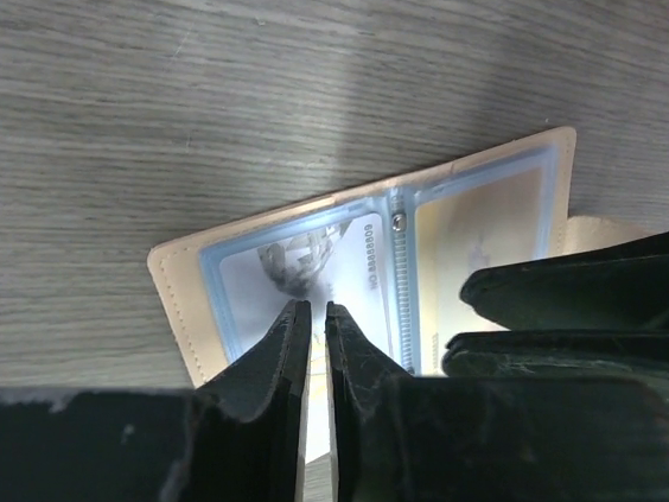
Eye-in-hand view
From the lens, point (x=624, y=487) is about 3 cm away.
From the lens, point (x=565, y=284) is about 14 cm away.
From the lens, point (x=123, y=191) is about 12 cm away.
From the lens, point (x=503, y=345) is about 12 cm away.
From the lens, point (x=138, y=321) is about 14 cm away.
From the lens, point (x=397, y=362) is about 18 cm away.
